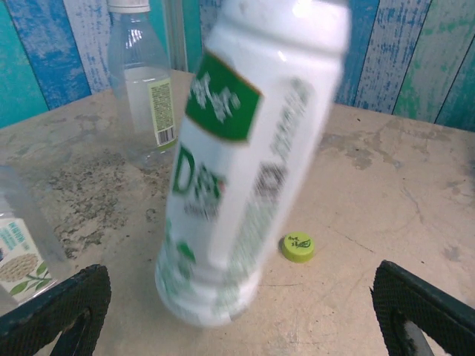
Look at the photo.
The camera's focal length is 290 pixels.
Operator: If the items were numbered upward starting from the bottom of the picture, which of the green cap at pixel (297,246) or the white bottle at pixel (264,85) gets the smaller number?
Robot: the green cap
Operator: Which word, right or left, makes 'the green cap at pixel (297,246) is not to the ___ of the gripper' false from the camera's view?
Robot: right
